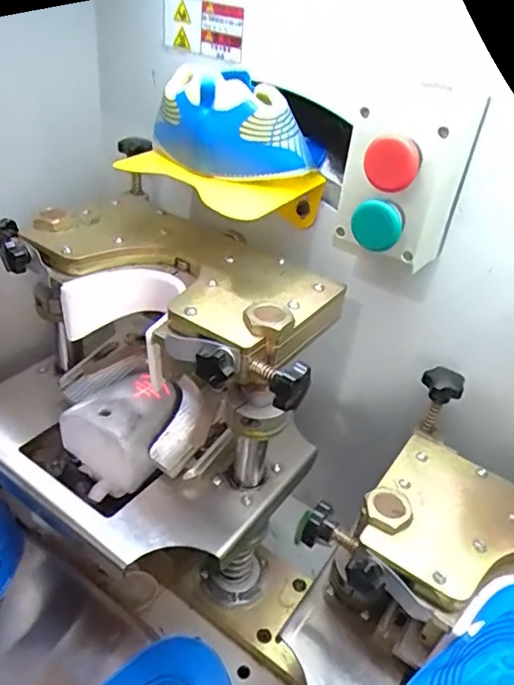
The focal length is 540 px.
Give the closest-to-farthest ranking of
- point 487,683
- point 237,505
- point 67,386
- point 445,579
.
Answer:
point 487,683, point 445,579, point 237,505, point 67,386

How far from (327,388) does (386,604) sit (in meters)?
0.223

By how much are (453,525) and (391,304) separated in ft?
0.653

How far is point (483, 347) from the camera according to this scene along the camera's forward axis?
474 millimetres

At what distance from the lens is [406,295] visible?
49.4 cm

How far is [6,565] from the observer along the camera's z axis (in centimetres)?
58.8

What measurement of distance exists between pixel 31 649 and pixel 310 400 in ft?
1.633

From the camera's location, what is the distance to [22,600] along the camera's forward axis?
2.399 feet

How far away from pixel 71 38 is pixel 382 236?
0.974ft

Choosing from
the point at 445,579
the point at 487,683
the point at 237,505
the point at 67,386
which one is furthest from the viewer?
the point at 67,386

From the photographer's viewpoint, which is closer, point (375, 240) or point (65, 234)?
point (375, 240)

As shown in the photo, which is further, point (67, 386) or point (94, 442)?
point (67, 386)

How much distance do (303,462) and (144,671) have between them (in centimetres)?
24.7

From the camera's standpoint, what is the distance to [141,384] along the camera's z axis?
1.715 feet

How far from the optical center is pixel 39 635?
0.715 meters

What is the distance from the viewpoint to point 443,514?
432 millimetres

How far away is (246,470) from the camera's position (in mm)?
497

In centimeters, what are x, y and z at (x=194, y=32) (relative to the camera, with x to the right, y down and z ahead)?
(-5.7, -28.2, 49.2)

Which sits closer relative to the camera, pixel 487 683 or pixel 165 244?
pixel 487 683

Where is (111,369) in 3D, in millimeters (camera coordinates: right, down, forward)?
(-151, 28, 560)

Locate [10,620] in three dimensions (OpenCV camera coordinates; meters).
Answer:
(-0.329, 0.372, 0.724)

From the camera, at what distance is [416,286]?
1.601 feet

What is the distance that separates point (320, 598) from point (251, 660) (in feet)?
0.485
